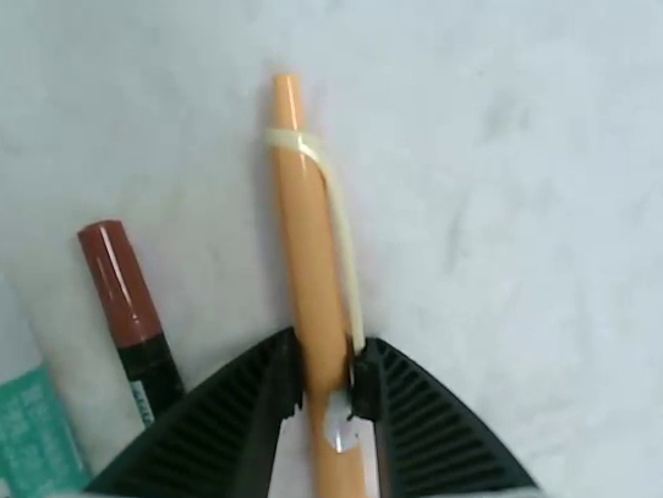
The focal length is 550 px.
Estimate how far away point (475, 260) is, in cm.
12.5
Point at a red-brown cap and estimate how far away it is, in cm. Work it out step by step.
Pixel: (131, 313)
Opposite edges: (99, 221), (140, 342)
Apparent size = √((140 − 99)² + (342 − 221)²) = 128 px
Real size ≈ 2.6 cm
Distance = focal length × real size / apparent size = 550 × 2.6 / 128 = 11.2 cm
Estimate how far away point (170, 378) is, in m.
0.121
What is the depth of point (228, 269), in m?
0.123
